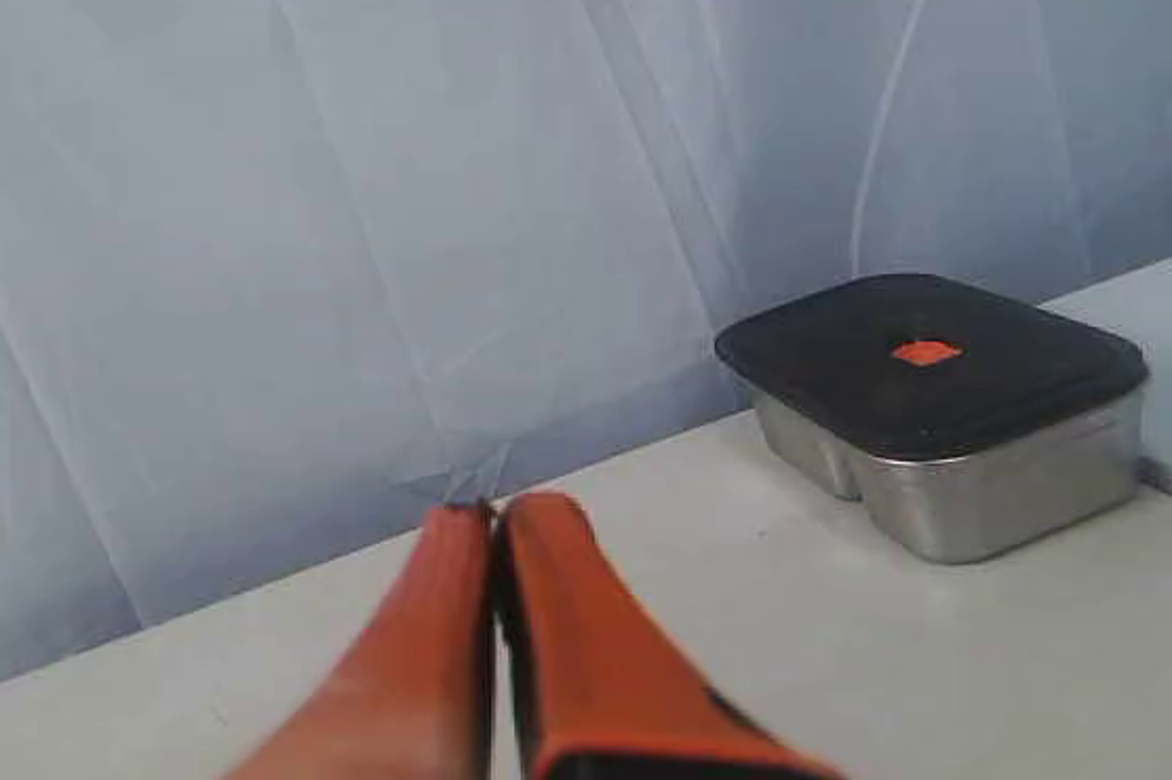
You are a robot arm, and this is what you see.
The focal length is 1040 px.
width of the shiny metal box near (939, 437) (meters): 0.238
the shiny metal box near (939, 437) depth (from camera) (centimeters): 46.5
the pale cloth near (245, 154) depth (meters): 0.679
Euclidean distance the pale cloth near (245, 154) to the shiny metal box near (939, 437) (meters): 0.447
